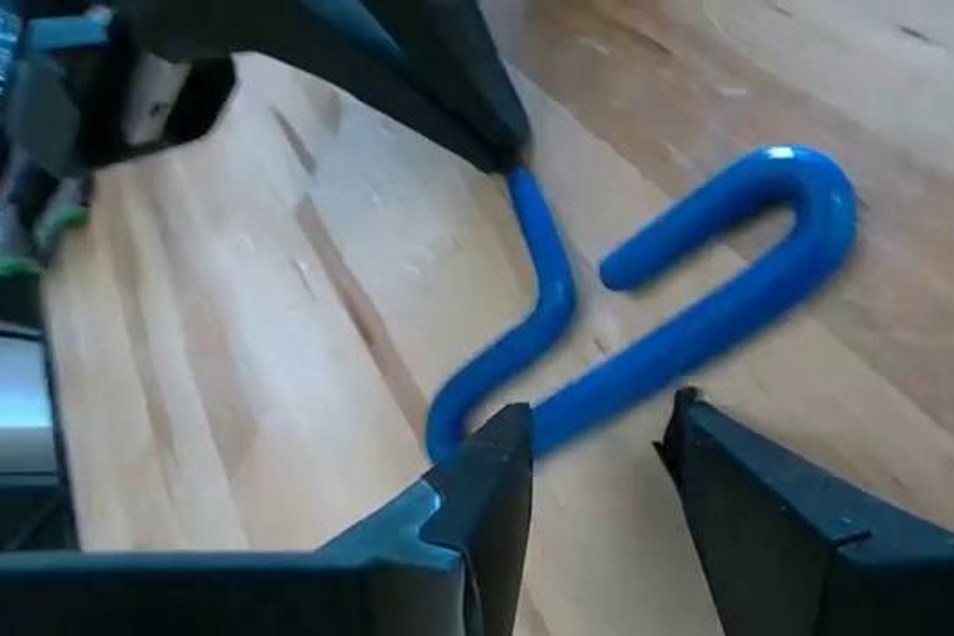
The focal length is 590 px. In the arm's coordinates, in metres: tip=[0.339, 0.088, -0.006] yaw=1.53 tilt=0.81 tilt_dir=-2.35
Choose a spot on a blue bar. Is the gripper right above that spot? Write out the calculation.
Blue bar: at (703, 329)
Going straight down, the gripper lands at: (634, 426)
Gap right in the picture: about 0.016 m
Gap up in the picture: about 0.017 m
Picture right, in the arm's axes = (cos(yaw), sin(yaw)) = (cos(1.53), sin(1.53)) = (0.041, 0.999)
Picture up, in the arm's axes = (-sin(yaw), cos(yaw)) = (-0.999, 0.041)
Move = gap right * picture right + gap up * picture up = 0.016 * (0.041, 0.999) + 0.017 * (-0.999, 0.041) = (-0.016, 0.017) m
Target = tip + move = (0.339, 0.088) + (-0.016, 0.017) = (0.323, 0.105) m
Distance to move = sqrt((-0.016)^2 + 0.017^2) = 0.023 m
Lined up (within 0.02 m)? 0.023 >= 0.02, so no
